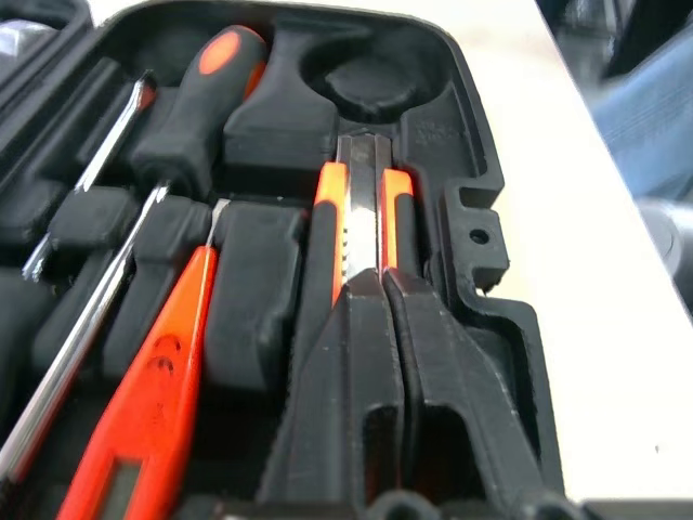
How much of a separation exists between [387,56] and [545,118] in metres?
0.073

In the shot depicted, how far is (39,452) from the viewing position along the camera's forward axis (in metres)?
0.085

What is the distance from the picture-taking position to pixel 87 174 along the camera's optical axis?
0.128 meters

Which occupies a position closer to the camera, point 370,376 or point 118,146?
point 370,376

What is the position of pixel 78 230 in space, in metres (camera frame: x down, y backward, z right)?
(-0.008, -0.107, -0.067)

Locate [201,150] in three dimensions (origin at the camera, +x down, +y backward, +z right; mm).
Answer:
(-34, -128, -43)

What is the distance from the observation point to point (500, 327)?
0.296 feet

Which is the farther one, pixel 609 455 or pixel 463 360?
pixel 609 455

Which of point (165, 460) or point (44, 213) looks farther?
point (44, 213)

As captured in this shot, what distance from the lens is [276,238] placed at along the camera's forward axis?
0.351ft

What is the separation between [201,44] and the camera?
180mm

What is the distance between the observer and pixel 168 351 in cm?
8.9

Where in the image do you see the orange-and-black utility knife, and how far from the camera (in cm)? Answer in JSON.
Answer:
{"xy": [363, 216], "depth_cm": 11.6}

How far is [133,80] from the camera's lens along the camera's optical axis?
0.531 ft

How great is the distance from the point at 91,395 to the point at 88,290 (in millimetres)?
25

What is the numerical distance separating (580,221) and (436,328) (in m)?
0.103

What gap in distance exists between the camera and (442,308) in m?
0.081

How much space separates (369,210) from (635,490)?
9.0 cm
